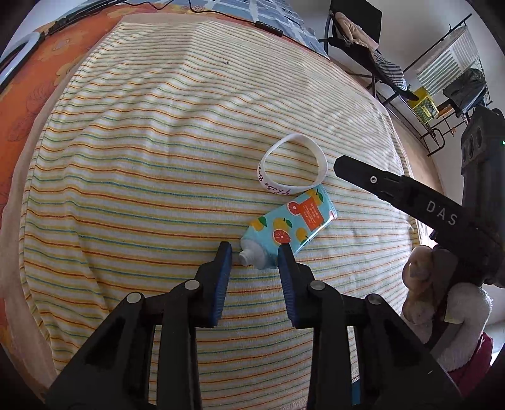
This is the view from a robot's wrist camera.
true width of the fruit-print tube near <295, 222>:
3.5 centimeters
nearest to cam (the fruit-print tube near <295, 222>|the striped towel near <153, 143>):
the striped towel
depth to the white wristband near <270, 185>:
14.5 centimeters
